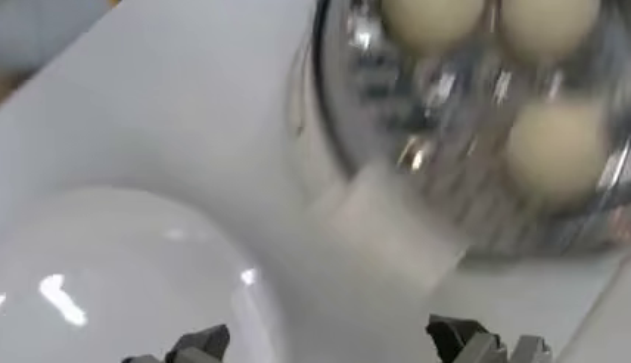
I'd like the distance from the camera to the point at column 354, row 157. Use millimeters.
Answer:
Its depth is about 340 millimeters.
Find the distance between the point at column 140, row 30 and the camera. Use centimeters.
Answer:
Looks like 47.5 centimeters.
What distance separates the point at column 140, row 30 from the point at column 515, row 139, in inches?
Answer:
Looks like 13.9 inches.
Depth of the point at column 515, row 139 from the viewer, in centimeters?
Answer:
37.6 centimeters from the camera.
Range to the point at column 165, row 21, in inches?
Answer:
Somewhere near 19.0 inches.
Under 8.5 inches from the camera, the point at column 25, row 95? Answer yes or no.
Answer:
no
